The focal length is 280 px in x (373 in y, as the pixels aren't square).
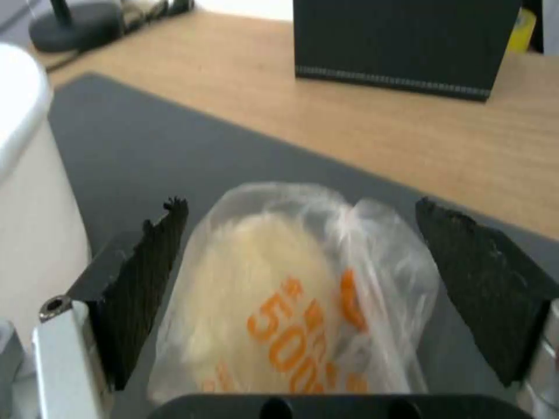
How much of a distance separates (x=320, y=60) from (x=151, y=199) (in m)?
0.21

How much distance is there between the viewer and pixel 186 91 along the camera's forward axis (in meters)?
0.33

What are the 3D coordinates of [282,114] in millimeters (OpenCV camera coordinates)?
(1, -71, 286)

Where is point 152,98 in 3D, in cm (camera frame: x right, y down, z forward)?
(-14.8, -9.5, 32.3)

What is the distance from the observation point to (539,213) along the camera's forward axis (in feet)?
0.65

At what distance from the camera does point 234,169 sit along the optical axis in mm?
234

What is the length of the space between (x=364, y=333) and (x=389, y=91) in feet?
0.73

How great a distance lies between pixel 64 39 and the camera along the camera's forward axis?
17.77 inches

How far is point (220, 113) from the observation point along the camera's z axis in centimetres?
29.7

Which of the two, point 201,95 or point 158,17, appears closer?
point 201,95

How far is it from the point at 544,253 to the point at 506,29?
0.16 meters

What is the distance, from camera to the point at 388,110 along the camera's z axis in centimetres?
28.2

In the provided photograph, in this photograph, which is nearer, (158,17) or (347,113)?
(347,113)

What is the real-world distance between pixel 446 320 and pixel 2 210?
22.0 centimetres

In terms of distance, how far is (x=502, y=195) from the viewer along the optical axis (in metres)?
0.21

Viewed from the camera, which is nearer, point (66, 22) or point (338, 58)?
point (338, 58)

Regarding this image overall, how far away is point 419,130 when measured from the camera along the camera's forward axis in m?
0.26

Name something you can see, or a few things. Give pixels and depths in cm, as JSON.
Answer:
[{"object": "black tissue box", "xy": [402, 41], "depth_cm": 27.6}]
